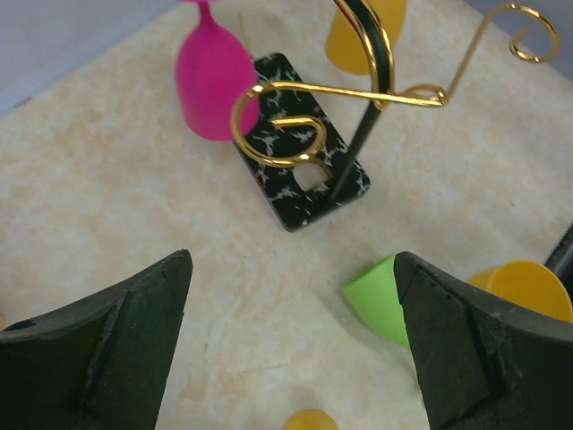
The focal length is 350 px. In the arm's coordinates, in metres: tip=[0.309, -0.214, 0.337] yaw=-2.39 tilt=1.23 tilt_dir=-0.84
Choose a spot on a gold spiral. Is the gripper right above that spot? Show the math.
Gold spiral: pixel (423, 98)
Where the gripper would land: (281, 318)
Gap right in the image ≈ 0.084 m
Gap up in the image ≈ 0.113 m
Image right, in the arm's axes = (cos(yaw), sin(yaw)) = (cos(-2.39), sin(-2.39)) = (-0.731, -0.683)
Image up, in the arm's axes = (-sin(yaw), cos(yaw)) = (0.683, -0.731)
Move = gap right * image right + gap up * image up = 0.084 * (-0.731, -0.683) + 0.113 * (0.683, -0.731) = (0.016, -0.140) m
Goal = tip + move = (0.309, -0.214) + (0.016, -0.140) = (0.325, -0.354) m
Length of the move = sqrt(0.016^2 + (-0.140)^2) = 0.141 m
Lined up (within 0.02 m)? 0.141 >= 0.02, so no
